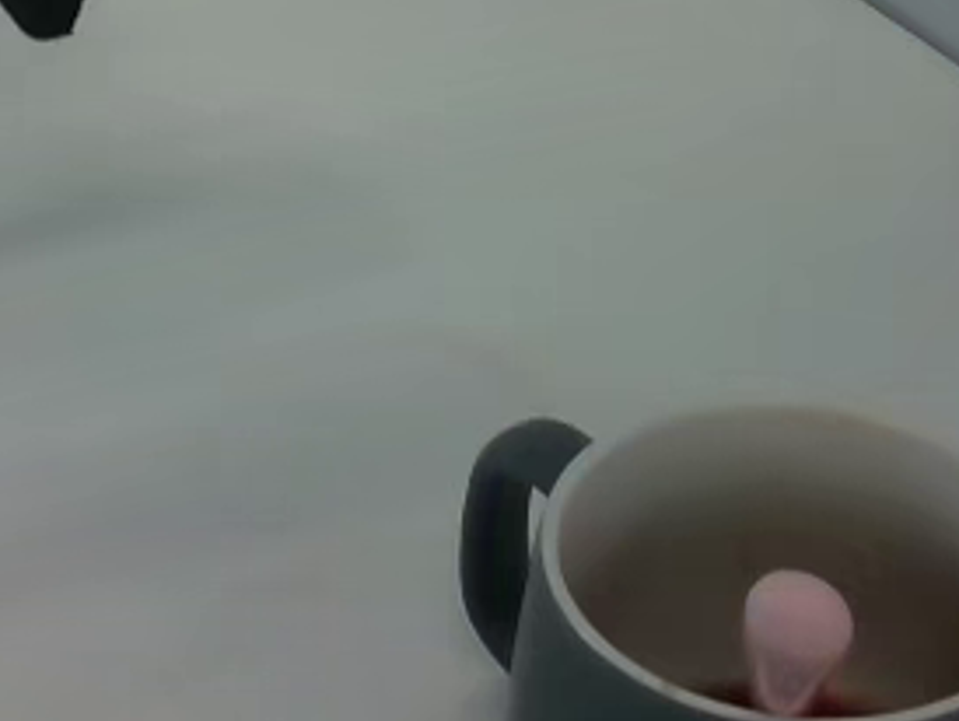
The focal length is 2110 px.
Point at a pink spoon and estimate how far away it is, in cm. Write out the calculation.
Pixel: (799, 624)
Endpoints: (747, 645), (848, 645)
Apparent span = 848 - 747 = 101 px
Real span: about 1.7 cm
Depth = focal length * real span / apparent span = 2110 * 1.7 / 101 = 35.5 cm
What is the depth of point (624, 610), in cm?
35.8
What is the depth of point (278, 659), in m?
0.432
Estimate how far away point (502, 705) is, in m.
0.419
